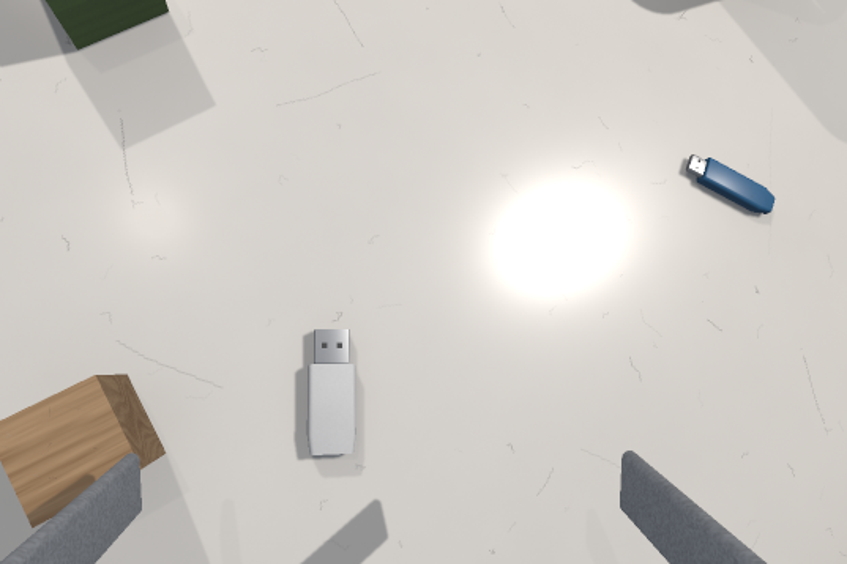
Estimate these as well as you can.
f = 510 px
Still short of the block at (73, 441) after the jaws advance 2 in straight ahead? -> No
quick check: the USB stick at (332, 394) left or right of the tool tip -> Left
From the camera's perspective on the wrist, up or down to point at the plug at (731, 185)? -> Up
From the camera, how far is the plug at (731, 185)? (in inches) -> Roughly 8.5 in
